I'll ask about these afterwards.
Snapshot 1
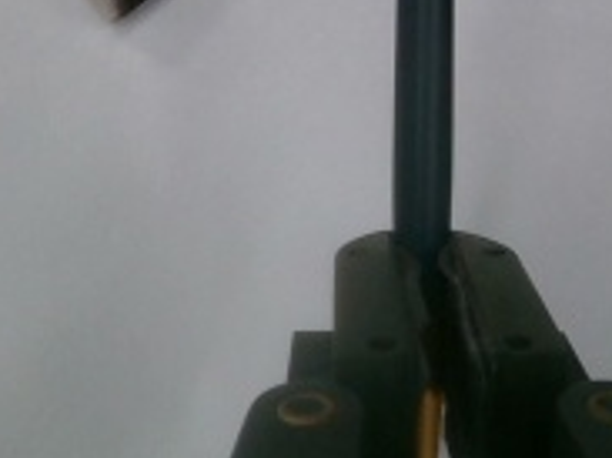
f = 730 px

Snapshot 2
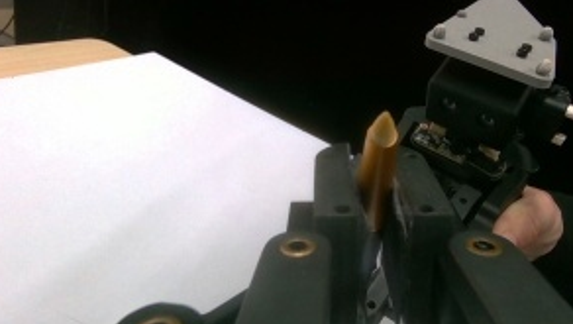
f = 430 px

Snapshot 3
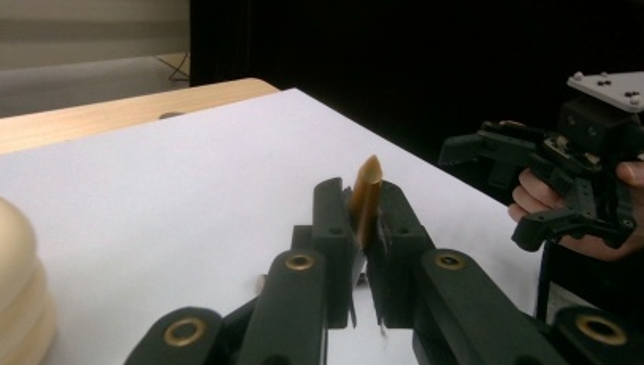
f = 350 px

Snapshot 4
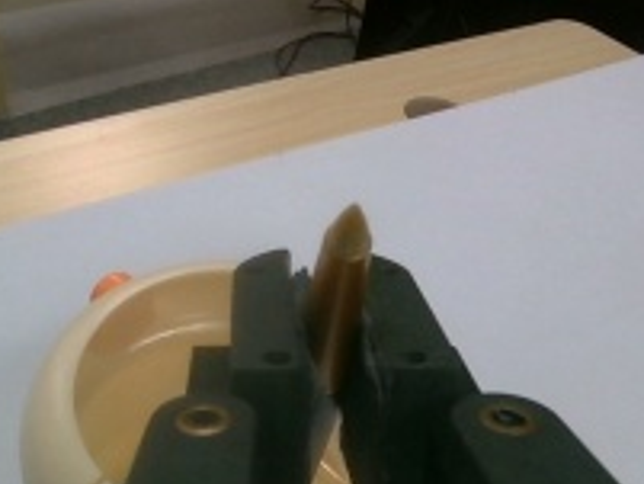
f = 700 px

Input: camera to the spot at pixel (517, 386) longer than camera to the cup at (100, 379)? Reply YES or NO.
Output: YES.
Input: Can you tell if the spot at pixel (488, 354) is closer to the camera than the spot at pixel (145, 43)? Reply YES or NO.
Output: YES.
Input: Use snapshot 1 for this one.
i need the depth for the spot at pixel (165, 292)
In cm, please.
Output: 18
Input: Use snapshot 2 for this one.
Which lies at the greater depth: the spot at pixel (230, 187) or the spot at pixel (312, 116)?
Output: spot at pixel (312, 116)
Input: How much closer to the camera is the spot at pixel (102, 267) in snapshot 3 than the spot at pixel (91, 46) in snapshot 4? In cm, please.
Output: 134
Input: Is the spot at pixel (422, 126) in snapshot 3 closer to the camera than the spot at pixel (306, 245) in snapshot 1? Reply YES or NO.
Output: NO.
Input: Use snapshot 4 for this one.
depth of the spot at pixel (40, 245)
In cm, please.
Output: 32
